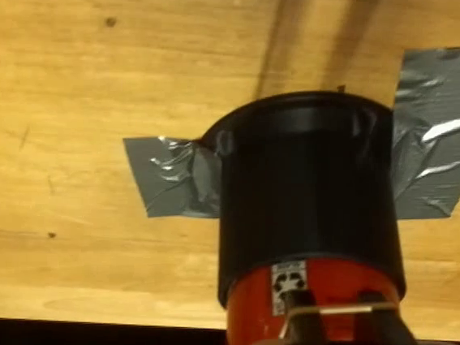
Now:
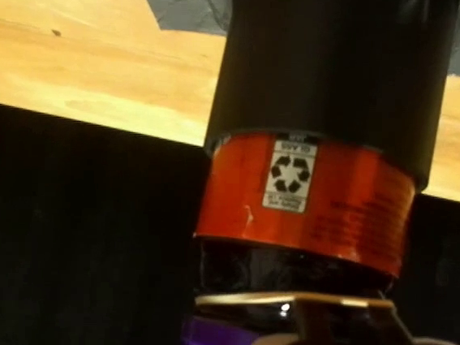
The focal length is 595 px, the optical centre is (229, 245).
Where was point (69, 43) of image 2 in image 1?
[61, 243]
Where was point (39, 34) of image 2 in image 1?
[35, 239]
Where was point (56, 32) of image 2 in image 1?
[51, 235]
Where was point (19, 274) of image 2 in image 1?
out of view
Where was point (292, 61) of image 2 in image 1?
[290, 207]
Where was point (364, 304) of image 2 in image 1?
on the gripper
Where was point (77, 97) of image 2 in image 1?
[57, 295]
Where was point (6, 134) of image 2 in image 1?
out of view
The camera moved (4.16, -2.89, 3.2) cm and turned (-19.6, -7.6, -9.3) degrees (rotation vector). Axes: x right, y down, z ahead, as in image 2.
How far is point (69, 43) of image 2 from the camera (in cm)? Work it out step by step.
Same point in image 1: (61, 243)
Lens distortion: small
With the camera's turn undone = (61, 243) rotated by (19.6, 7.6, 9.3) degrees = (155, 12)
Disparity in x = 155 − 69 = 86 px
Pixels from centre = 155 − 229 = -74 px
Depth = (focal length × move right − pixels from centre × move ahead) ÷ disparity = (595 × 4.16 − (-74) × 3.2) ÷ 86 = (2475.2 − (-236.8)) ÷ 86 = 2712 ÷ 86 = 31.5 cm
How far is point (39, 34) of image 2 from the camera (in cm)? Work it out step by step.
Same point in image 1: (35, 239)
Lens distortion: small
With the camera's turn undone = (35, 239) rotated by (19.6, 7.6, 9.3) degrees = (129, 4)
Disparity in x = 129 − 39 = 90 px
Pixels from centre = 129 − 229 = -100 px
Depth = (focal length × move right − pixels from centre × move ahead) ÷ disparity = (595 × 4.16 − (-100) × 3.2) ÷ 90 = (2475.2 − (-320)) ÷ 90 = 2795.2 ÷ 90 = 31.1 cm
